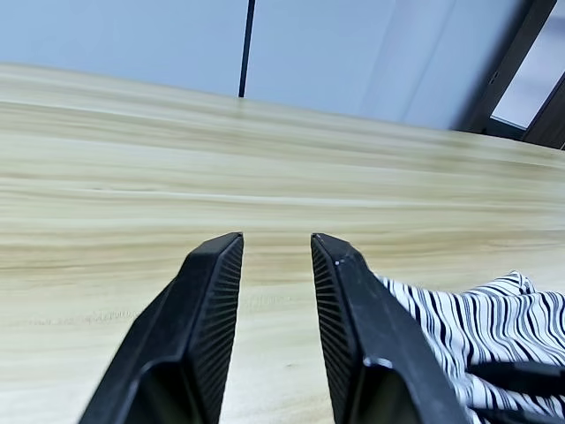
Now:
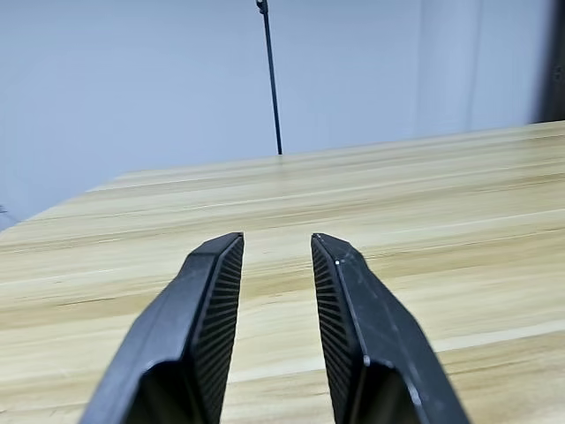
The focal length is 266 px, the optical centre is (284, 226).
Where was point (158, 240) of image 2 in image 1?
[45, 306]
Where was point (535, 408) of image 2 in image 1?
out of view
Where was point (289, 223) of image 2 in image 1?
[293, 284]
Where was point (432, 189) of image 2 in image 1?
[446, 237]
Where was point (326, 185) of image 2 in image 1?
[318, 193]
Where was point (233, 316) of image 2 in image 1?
on the gripper
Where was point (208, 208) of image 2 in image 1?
[145, 215]
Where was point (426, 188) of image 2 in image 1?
[439, 234]
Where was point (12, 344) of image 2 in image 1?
out of view
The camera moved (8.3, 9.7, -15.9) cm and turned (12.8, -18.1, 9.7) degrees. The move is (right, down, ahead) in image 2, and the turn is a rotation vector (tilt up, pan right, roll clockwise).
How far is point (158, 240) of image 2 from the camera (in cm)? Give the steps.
In image 1: (45, 306)
Lens distortion: small
Corrected for the turn = (45, 306) rotated by (-12.8, 18.1, -9.7) degrees = (170, 384)
Disparity in y = 384 - 240 = 144 px
Pixels from centre = 384 - 226 = 158 px
Depth = (focal length * move down - pixels from centre * move ahead) / disparity = (266 * 9.7 - 158 * (-15.9)) / 144 = (2580.2 - (-2512.2)) / 144 = 5092.4 / 144 = 35.4 cm
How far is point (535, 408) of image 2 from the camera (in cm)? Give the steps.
In image 1: out of view, so can't triangulate
Estimated depth: about 13.0 cm
